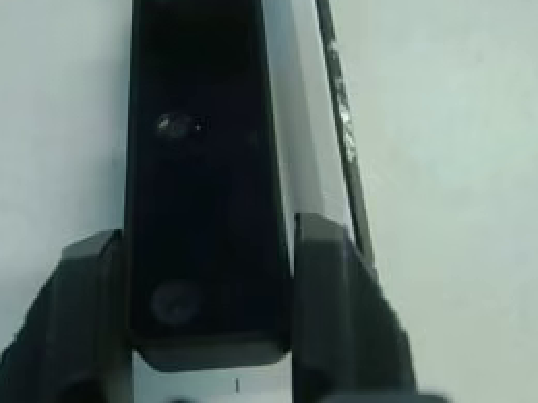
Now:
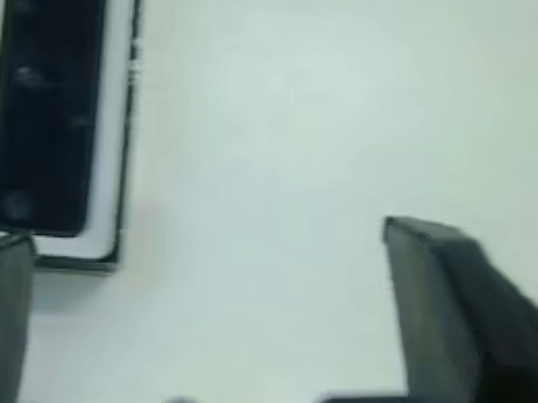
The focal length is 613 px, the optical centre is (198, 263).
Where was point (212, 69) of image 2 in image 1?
[414, 68]
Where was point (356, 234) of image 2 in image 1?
out of view
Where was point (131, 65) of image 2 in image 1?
[327, 77]
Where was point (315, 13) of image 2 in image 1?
out of view
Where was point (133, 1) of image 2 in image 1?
[312, 10]
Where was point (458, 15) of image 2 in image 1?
out of view
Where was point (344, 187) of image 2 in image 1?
out of view
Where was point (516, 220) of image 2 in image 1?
out of view
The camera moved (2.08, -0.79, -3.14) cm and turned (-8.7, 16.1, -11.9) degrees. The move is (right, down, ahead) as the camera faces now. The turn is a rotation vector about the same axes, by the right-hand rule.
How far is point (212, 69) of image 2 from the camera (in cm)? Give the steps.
Same point in image 1: (414, 68)
Lens distortion: small
With the camera's turn undone = (414, 68) rotated by (8.7, -16.1, 11.9) degrees = (285, 9)
Shift in x = 285 − 212 = 73 px
Pixels from centre = 285 − 198 = 87 px
Depth = (focal length × move right − pixels from centre × move ahead) / shift = (613 × 2.08 − 87 × (-3.14)) / 73 = (1275.04 − (-273.18)) / 73 = 1548.22 / 73 = 21.2 cm
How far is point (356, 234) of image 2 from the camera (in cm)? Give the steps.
Same point in image 1: out of view, so can't triangulate
Depth ≈ 22.1 cm
